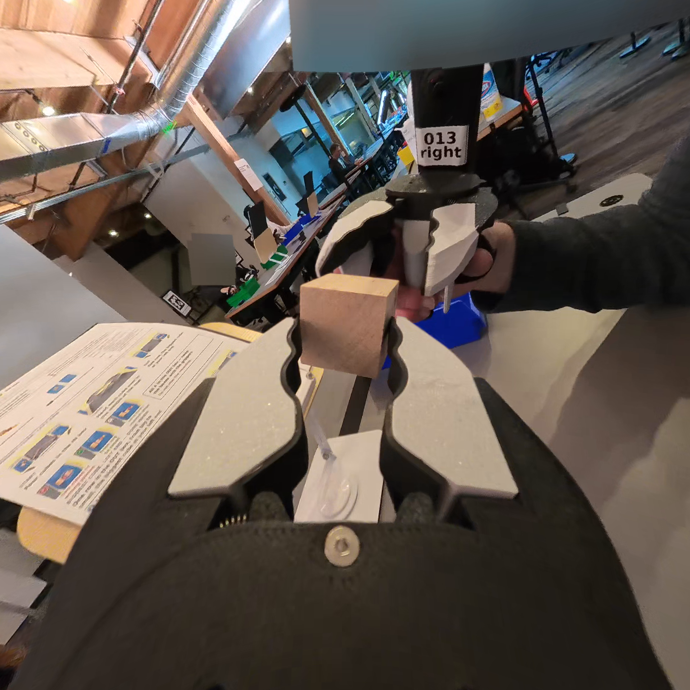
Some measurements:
Give me the depth of point (474, 318).
A) 3.4ft B) 1.6ft
B
What's the depth to point (253, 24)?
A) 20.2ft B) 10.8ft
B
Which lies at the greater depth: point (37, 500) or point (70, 105)?
A) point (70, 105) B) point (37, 500)
A
If I'm looking through this camera, how far away is point (575, 210)?
A) 2.0ft B) 3.2ft C) 1.3ft
A
